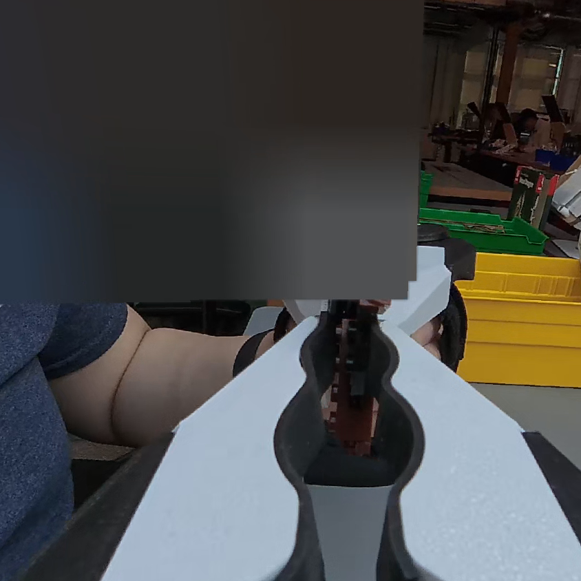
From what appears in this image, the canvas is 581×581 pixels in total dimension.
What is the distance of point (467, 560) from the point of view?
65 mm

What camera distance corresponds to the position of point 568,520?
0.227 ft

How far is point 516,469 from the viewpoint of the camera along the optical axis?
79mm

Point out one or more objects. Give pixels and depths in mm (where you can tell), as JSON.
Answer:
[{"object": "yellow bin", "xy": [571, 339], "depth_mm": 549}, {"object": "green bin", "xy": [484, 231]}]

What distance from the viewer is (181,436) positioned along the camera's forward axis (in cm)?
9.4

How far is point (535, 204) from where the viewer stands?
3.919ft

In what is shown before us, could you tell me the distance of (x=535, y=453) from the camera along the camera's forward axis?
0.269ft

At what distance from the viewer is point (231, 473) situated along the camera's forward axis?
85mm

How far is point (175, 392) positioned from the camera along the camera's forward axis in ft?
1.315
